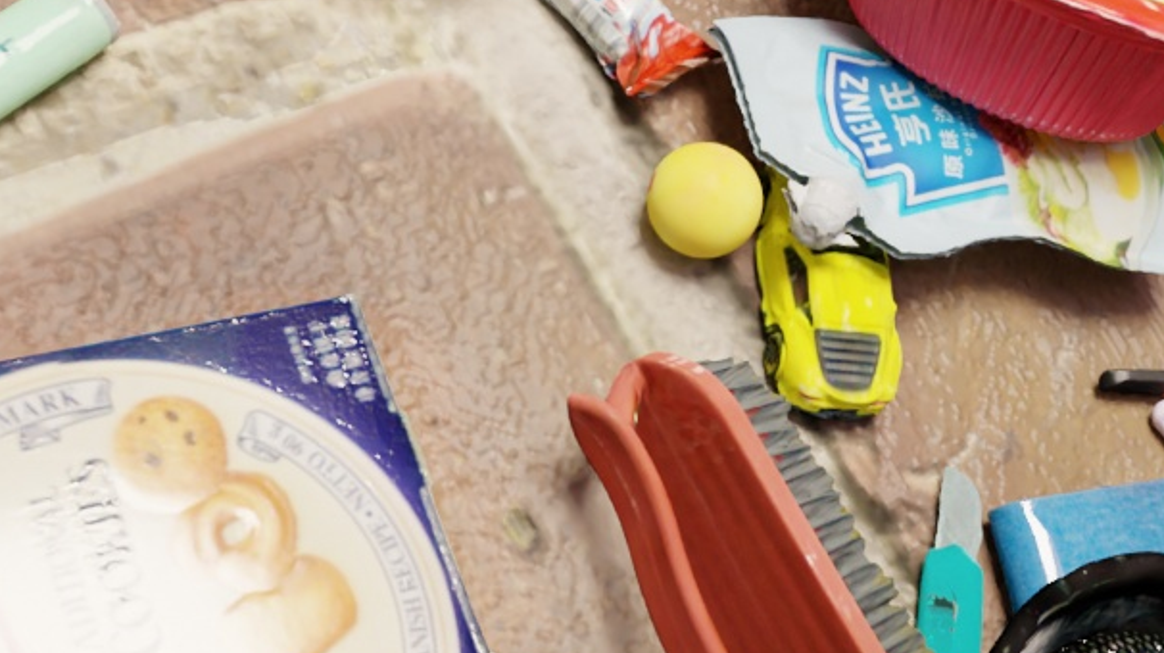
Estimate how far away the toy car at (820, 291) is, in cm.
62.9
